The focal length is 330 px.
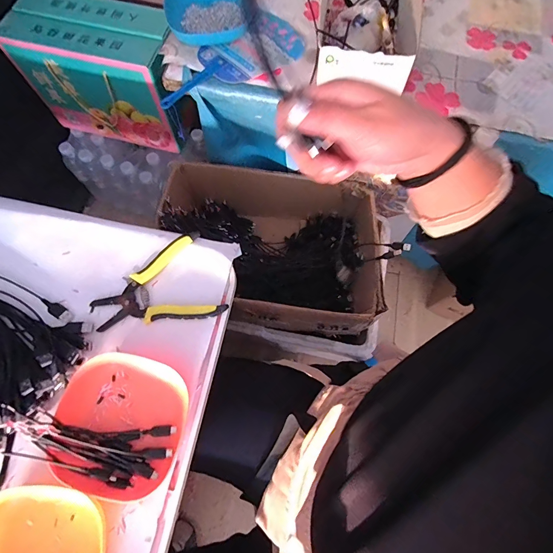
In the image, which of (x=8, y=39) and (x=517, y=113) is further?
(x=8, y=39)

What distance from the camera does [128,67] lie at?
2.072ft

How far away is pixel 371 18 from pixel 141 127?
21.76 inches

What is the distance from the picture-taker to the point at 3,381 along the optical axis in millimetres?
374

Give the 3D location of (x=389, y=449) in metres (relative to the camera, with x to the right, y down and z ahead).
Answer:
(0.081, 0.124, 0.240)

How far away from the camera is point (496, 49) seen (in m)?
0.534

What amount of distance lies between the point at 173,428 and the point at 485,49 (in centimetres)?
71.7

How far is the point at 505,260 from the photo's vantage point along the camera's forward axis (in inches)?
12.58

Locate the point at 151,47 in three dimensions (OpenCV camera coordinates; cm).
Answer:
(-24.0, -44.1, 64.4)

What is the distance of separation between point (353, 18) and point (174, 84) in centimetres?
28.3

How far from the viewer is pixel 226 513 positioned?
79.0 centimetres

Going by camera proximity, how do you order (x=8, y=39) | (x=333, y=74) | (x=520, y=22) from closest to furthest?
(x=333, y=74) < (x=520, y=22) < (x=8, y=39)

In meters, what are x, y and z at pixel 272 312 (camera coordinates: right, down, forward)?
(-0.008, 0.066, 0.616)

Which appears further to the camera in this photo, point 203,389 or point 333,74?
point 333,74

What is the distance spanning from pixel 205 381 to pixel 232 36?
53.5 cm

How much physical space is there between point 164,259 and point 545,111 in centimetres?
60.2

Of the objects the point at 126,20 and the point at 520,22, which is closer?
the point at 520,22

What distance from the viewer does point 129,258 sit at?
45.0 centimetres

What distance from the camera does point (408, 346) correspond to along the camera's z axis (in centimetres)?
91.7

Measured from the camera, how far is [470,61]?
1.744 feet

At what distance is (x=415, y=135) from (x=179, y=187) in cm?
57.0

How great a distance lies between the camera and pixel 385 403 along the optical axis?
263 mm

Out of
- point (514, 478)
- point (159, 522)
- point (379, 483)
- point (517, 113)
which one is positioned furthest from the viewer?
point (517, 113)
